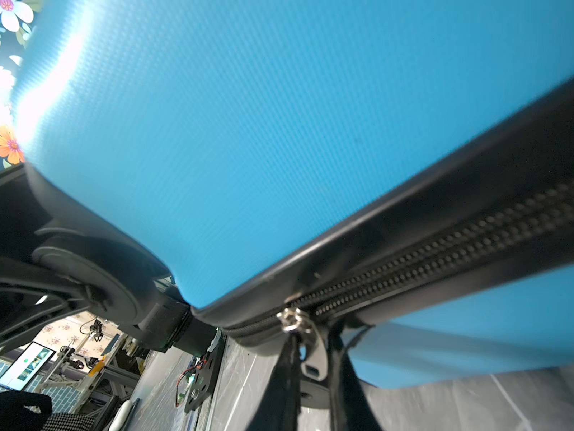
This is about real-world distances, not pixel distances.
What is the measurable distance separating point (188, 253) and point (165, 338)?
427 millimetres

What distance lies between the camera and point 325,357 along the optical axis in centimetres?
8.0

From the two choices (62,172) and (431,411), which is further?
(431,411)

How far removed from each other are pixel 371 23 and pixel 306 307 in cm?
7.0

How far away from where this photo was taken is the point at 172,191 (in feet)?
0.220

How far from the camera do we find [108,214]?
0.080 meters

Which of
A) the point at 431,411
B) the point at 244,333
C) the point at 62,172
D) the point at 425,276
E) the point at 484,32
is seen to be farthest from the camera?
the point at 431,411

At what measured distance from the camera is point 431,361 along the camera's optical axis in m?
0.101

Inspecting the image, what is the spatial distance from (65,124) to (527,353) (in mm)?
163

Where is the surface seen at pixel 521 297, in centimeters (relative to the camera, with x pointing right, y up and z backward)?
(6.3, -2.1, -5.8)

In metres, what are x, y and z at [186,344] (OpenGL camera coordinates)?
(-0.175, -0.214, -0.455)

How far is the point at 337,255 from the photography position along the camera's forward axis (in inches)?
2.43

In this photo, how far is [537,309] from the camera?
0.060 meters

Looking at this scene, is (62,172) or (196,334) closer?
(62,172)

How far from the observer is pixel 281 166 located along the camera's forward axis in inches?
2.12

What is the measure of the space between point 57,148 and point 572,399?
20.6 cm

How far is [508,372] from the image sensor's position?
11.3 cm

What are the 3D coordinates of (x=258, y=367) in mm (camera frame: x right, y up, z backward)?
(-33, -178, -311)

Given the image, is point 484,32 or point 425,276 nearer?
point 484,32

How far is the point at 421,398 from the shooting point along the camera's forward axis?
0.141 metres

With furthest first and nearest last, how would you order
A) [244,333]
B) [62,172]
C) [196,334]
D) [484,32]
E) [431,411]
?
[196,334]
[431,411]
[244,333]
[62,172]
[484,32]

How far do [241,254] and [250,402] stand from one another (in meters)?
0.285

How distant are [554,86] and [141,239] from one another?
0.350 ft
